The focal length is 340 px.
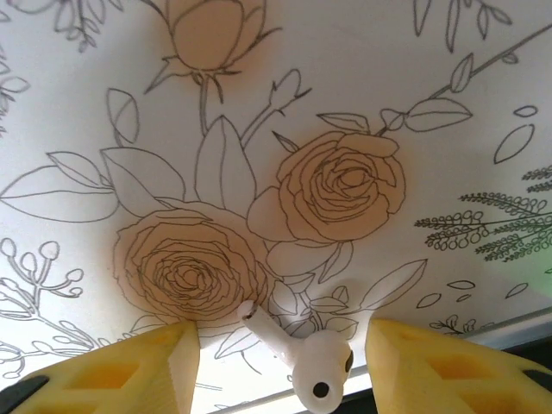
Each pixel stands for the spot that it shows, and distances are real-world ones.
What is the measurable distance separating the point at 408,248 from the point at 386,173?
0.065 ft

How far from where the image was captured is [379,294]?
3.22 inches

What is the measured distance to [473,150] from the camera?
63 mm

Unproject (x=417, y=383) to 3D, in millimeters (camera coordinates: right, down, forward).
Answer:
(26, 32, 61)

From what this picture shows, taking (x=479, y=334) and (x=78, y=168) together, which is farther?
(x=479, y=334)

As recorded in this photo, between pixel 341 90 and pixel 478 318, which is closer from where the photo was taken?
pixel 341 90

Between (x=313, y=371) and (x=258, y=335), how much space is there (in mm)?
16

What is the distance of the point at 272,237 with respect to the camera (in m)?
0.07

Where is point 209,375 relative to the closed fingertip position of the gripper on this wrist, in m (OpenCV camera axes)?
(-0.022, 0.015, 0.007)

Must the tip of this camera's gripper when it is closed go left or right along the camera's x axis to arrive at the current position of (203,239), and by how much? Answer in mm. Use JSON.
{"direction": "left", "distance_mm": 18}

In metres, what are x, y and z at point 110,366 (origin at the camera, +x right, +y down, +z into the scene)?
(-0.035, 0.034, 0.071)

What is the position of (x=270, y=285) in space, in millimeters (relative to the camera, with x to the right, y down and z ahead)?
(-2, 19, 81)

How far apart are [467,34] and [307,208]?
4.1 cm

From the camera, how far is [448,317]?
8.6cm

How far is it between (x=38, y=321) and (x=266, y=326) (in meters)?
0.06

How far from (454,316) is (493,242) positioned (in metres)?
0.02

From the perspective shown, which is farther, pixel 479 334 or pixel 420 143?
pixel 479 334

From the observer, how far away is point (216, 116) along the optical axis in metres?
0.06

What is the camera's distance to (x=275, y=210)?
2.77 inches

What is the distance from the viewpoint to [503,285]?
80 millimetres

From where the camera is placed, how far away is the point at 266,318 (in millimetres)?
85

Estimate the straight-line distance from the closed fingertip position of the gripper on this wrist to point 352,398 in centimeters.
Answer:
3.9

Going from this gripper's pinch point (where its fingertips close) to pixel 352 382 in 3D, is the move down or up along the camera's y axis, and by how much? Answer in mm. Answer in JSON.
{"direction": "down", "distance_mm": 18}

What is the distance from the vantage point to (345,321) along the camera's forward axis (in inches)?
3.43

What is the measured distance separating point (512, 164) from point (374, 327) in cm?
4.9
